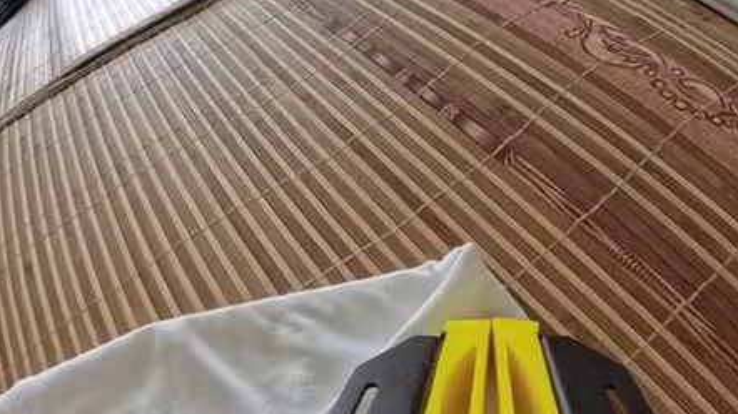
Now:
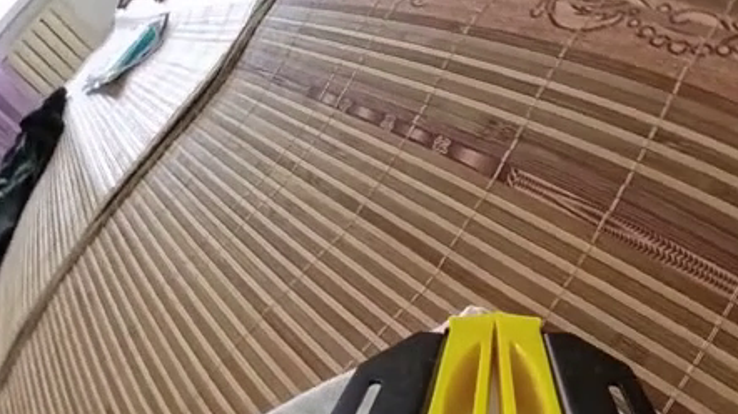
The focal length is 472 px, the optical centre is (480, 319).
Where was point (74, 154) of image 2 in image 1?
[52, 8]
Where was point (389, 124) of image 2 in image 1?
[404, 77]
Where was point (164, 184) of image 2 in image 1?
[150, 62]
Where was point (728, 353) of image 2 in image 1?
[661, 355]
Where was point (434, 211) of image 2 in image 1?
[430, 167]
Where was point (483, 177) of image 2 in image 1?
[481, 151]
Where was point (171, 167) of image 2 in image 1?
[162, 49]
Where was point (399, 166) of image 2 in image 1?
[403, 116]
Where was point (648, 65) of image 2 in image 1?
[653, 109]
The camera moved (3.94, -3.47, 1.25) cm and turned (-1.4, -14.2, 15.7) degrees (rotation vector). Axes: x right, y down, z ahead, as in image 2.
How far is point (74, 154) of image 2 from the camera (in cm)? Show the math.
In image 1: (52, 8)
Lens distortion: too large to triangulate
Estimated depth ~ 58.8 cm
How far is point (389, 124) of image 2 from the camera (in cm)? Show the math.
In image 1: (404, 77)
Lens distortion: too large to triangulate
Estimated depth ~ 30.1 cm
